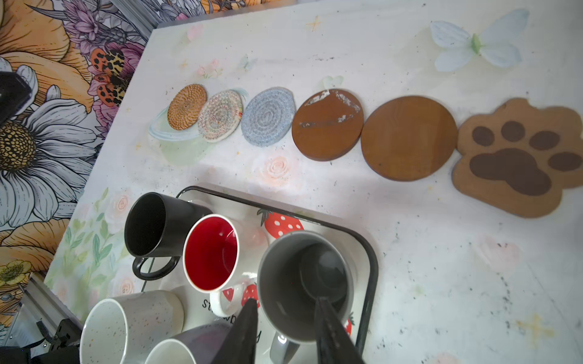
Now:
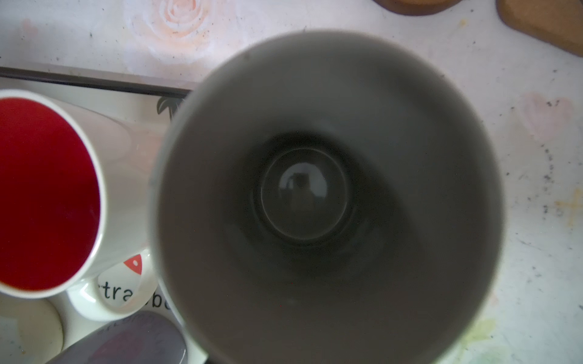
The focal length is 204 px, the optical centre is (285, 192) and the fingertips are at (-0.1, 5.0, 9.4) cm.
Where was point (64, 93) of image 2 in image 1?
[219, 200]
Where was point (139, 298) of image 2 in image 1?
[229, 311]
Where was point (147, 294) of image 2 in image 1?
[233, 310]
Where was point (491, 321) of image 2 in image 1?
out of view
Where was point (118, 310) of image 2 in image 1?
[222, 312]
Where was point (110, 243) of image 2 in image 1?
[232, 278]
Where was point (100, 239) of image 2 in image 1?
[230, 276]
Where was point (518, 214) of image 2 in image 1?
[483, 323]
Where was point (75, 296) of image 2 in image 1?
[212, 298]
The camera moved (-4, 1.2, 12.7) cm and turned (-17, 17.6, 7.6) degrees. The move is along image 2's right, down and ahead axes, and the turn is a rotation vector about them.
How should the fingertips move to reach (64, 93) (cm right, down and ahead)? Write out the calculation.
Same point in image 1: (219, 200)
Lens distortion: small
Corrected for the turn = (219, 200) rotated by (17, -17.6, -7.6) degrees = (133, 149)
Disparity in x = 133 - 64 = 69 px
Pixels from centre = 133 - 285 = -152 px
Depth = (focal length * move right - pixels from centre * move ahead) / disparity = (204 * (-4) - (-152) * 12.7) / 69 = (-816 - (-1930.4)) / 69 = 1114.4 / 69 = 16.2 cm
Right of the camera ~ -17.5 cm
Down from the camera ~ -7.4 cm
From the fingertips = (right, down, depth) - fingertips = (-17.5, -7.4, 16.2) - (-0.1, 5.0, 9.4) = (-17.4, -12.4, 6.8) cm
Between the fingers? no
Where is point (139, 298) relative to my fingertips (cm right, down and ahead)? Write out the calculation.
Same point in image 1: (229, 311)
Lens distortion: small, but non-square pixels can throw off triangulation
Estimated depth ~ 13.3 cm
Right of the camera ~ -9.5 cm
Down from the camera ~ 6.4 cm
From the fingertips = (right, down, depth) - fingertips = (-9.5, 6.4, 13.3) - (-0.1, 5.0, 9.4) = (-9.4, 1.4, 3.9) cm
Between the fingers? no
